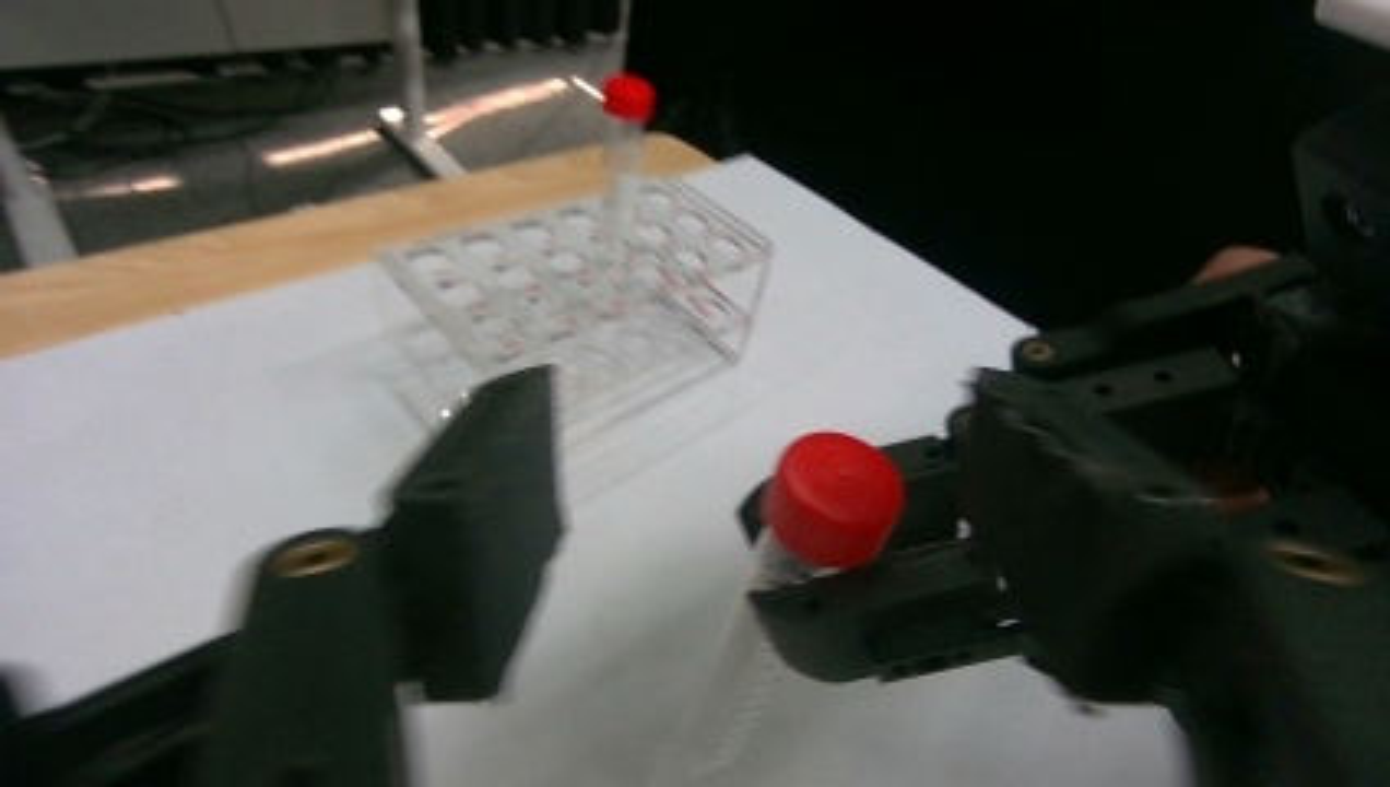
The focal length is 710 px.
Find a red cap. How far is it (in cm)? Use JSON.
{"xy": [831, 500], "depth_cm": 11.0}
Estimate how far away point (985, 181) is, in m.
1.006
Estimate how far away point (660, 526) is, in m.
0.294
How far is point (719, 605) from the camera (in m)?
0.272
